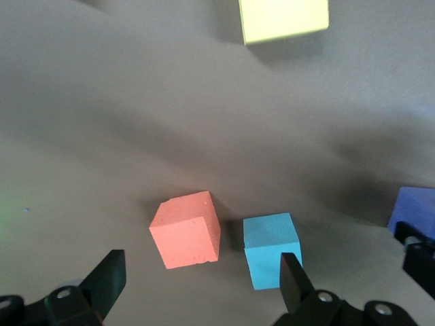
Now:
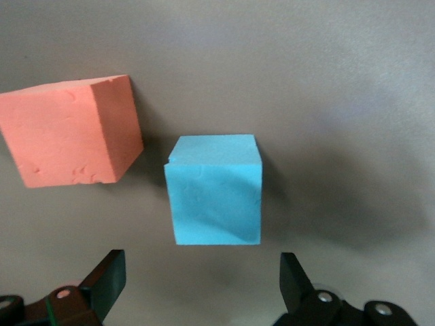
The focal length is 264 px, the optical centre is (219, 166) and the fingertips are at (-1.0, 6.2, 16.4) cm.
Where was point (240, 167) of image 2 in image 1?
[287, 245]
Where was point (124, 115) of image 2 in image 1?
[212, 216]
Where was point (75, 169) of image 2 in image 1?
[194, 256]
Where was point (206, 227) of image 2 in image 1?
[271, 279]
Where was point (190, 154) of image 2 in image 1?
[256, 237]
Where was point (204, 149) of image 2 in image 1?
[262, 231]
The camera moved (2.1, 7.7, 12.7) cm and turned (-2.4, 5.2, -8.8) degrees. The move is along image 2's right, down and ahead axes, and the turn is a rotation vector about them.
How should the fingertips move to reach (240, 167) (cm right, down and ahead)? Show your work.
Match in image 1: (287, 245)
Lens distortion: small
With the camera's turn undone = (287, 245) rotated by (2.4, -5.2, 8.8) degrees = (250, 239)
Parallax in y = 239 - 167 = 72 px
Pixels from centre = 239 - 166 = 73 px
Depth = (focal length × move down - pixels from centre × move ahead) / parallax = (264 × 7.7 - 73 × 12.7) / 72 = (2032.8 - 927.1) / 72 = 1105.7 / 72 = 15.4 cm
Right of the camera = (x - centre x) × depth / focal length = (240 - 219) × 15.4 / 264 = 1.2 cm
Down from the camera = (y - centre y) × depth / focal length = (167 - 166) × 15.4 / 264 = 0.1 cm
Offset = (right, down, depth) - fingertips = (1.2, 0.1, 15.4) - (-1.0, 6.2, 16.4) = (2.2, -6.1, -1.0) cm
If I closed now, would that point be between the fingertips? no
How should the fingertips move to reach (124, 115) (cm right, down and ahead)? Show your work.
Match in image 1: (212, 216)
Lens distortion: small
With the camera's turn undone = (212, 216) rotated by (2.4, -5.2, 8.8) degrees = (181, 202)
Parallax in y = 202 - 115 = 87 px
Pixels from centre = 202 - 166 = 36 px
Depth = (focal length × move down - pixels from centre × move ahead) / parallax = (264 × 7.7 - 36 × 12.7) / 87 = (2032.8 - 457.2) / 87 = 1575.6 / 87 = 18.1 cm
Right of the camera = (x - centre x) × depth / focal length = (124 - 219) × 18.1 / 264 = -6.5 cm
Down from the camera = (y - centre y) × depth / focal length = (115 - 166) × 18.1 / 264 = -3.5 cm
Offset = (right, down, depth) - fingertips = (-6.5, -3.5, 18.1) - (-1.0, 6.2, 16.4) = (-5.5, -9.7, 1.7) cm
If I closed now, would that point be between the fingertips? no
